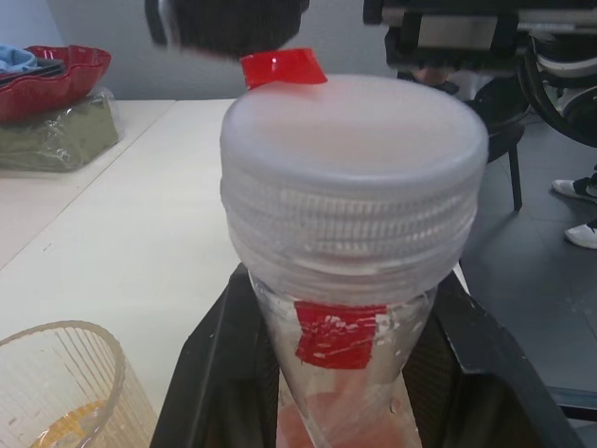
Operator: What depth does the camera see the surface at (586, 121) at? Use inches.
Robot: 9.9 inches
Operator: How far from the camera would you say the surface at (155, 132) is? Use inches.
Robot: 21.7 inches
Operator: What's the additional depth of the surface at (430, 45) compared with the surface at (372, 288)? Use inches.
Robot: 2.3 inches
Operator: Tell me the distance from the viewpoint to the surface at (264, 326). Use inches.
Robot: 2.5 inches
